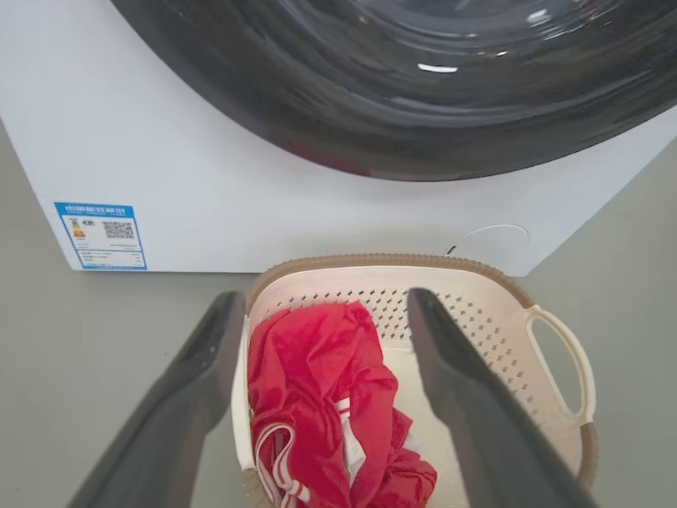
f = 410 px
Operator: How much is the distance from the surface at (70, 416) to the basket at (493, 327)? Tell me briefly.
Robot: approx 446 mm
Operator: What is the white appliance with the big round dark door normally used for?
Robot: It is normally used for washing or drying clothes.
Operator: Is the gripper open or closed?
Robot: It is open.
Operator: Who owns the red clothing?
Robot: The photo can't show who owns the red clothing.
